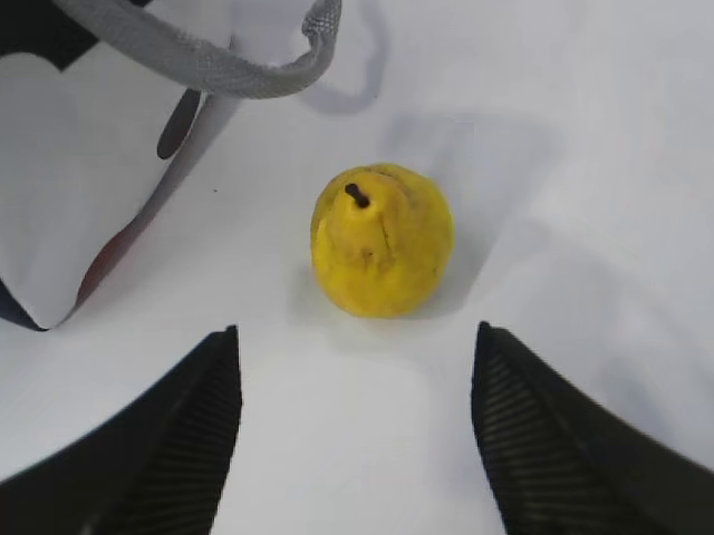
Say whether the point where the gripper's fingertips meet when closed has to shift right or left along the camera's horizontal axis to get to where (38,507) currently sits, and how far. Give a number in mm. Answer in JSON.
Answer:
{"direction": "left", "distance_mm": 34}

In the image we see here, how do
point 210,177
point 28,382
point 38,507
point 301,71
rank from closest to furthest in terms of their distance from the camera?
point 38,507, point 301,71, point 28,382, point 210,177

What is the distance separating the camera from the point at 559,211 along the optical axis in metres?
0.311

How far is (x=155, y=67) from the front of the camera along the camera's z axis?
0.176 m

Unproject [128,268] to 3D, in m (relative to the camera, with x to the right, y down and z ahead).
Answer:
(-0.124, 0.011, 0.295)

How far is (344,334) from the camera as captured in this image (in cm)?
27.5

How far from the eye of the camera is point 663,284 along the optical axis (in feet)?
0.944

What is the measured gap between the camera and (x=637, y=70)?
36.8 cm

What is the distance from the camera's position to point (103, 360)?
0.269m

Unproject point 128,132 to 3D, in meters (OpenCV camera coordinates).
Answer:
(-0.105, -0.052, 0.251)

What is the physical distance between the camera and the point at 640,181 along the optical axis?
1.057 ft

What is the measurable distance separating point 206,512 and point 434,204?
17.8 centimetres

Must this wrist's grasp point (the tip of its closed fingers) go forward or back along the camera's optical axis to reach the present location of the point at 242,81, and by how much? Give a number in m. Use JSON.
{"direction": "forward", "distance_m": 0.067}

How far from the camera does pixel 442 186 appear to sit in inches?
12.64

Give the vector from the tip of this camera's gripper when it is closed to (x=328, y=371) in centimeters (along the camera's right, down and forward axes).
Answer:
(-1.4, 3.5, 14.5)

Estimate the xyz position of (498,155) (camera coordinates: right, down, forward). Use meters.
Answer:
(0.084, -0.056, 0.333)

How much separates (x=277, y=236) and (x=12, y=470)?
16.2cm

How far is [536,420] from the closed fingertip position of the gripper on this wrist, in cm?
4.6

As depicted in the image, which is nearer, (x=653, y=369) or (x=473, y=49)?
(x=653, y=369)

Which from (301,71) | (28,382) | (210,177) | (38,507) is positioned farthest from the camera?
(210,177)

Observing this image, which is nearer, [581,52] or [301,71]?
[301,71]

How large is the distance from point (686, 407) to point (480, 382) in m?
0.196

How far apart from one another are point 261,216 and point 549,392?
9.51 inches

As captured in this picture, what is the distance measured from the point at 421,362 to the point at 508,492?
0.169 meters

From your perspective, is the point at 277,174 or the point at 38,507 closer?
the point at 38,507

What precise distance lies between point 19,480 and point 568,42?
1.327ft

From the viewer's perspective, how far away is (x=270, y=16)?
39.9 centimetres
